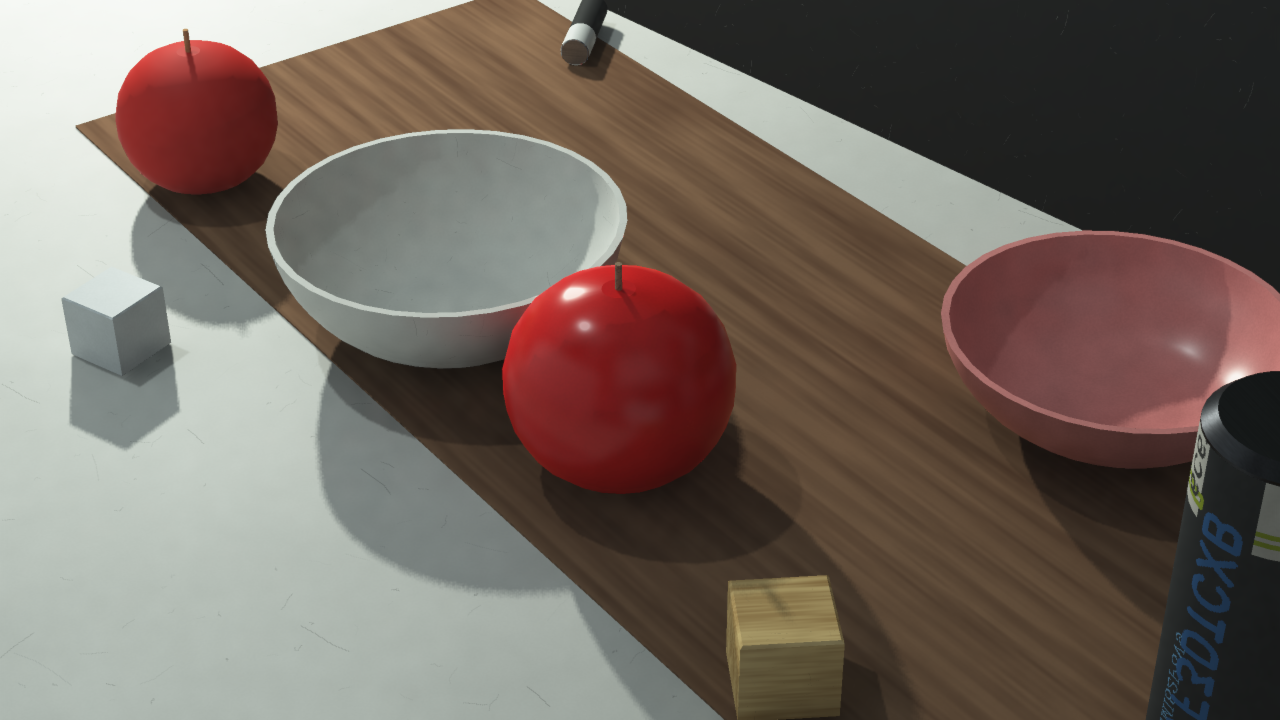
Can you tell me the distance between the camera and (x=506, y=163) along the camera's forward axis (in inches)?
35.71

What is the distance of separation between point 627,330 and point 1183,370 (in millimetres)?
236

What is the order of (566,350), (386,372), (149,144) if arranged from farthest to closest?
1. (149,144)
2. (386,372)
3. (566,350)

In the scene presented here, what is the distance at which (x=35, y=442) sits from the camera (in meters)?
0.814

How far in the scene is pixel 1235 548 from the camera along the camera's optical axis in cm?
60.0

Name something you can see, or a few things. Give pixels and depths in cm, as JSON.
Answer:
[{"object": "battery", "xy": [583, 31], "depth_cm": 106.0}]

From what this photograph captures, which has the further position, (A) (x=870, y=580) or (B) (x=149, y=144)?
(B) (x=149, y=144)

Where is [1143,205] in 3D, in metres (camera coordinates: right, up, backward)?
(0.314, 0.096, -1.352)

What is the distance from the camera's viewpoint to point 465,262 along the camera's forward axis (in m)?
0.905

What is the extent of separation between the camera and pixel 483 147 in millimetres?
907

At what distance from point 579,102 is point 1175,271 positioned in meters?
0.310

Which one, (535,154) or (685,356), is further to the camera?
(535,154)

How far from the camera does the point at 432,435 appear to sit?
81.5 cm

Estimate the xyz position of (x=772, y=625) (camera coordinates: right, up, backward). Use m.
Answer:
(0.041, -0.083, -0.680)

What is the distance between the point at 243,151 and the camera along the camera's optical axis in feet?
3.061

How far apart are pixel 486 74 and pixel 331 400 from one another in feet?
0.886

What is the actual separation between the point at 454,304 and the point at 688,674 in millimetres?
231

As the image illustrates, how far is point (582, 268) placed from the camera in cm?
87.6
